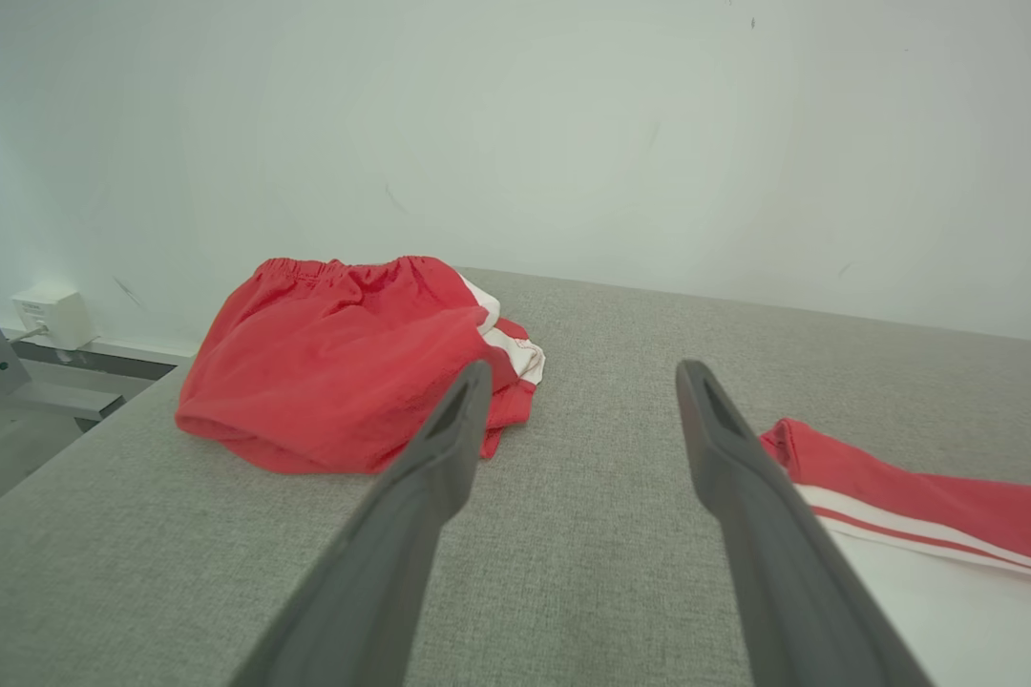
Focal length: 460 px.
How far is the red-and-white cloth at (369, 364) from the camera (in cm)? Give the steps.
Real size ≈ 21.1 cm
Endpoints: (192, 367), (543, 362)
Size in the image = sqrt((543 - 192)^2 + (367 - 362)^2) = 351 px
Distance = focal length * real size / size in the image = 460 * 21.1 / 351 = 27.7 cm
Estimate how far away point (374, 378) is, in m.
0.21
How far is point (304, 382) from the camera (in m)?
0.22
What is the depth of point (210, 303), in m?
0.67
